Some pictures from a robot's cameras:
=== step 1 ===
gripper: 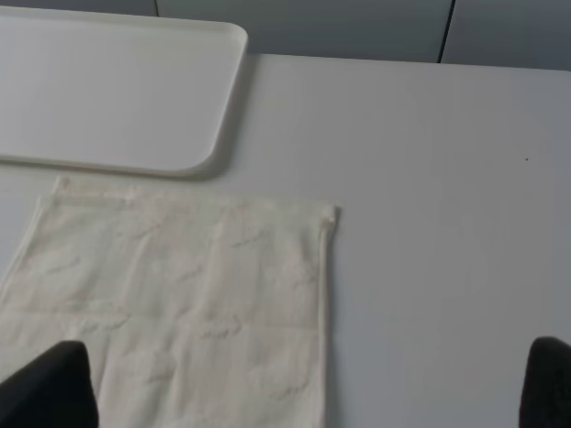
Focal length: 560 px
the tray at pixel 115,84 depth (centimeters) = 61.2
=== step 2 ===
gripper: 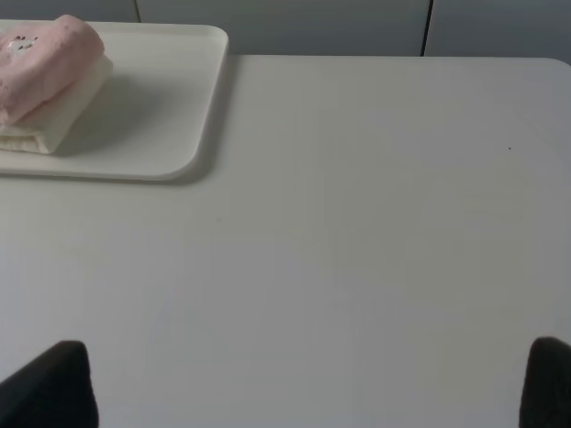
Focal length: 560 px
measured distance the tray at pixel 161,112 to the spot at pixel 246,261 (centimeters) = 22.2
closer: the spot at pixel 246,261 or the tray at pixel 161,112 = spot at pixel 246,261
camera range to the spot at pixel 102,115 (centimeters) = 58.9
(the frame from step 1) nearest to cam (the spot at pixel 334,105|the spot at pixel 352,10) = spot at pixel 334,105
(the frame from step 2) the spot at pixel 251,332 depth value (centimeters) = 41.8
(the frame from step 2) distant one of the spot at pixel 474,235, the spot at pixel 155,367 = spot at pixel 474,235
